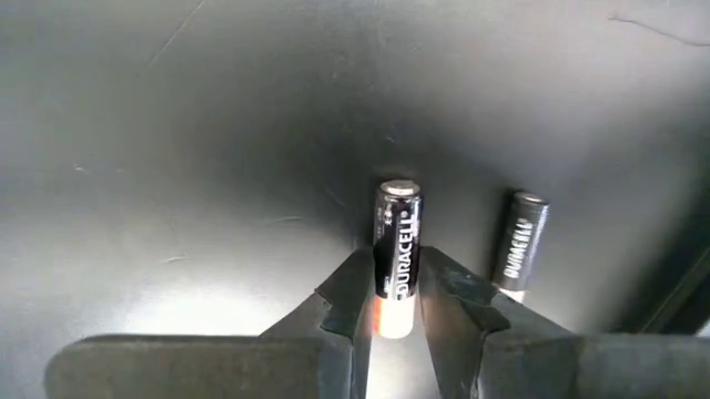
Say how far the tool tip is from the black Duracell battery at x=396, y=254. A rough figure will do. 0.01 m
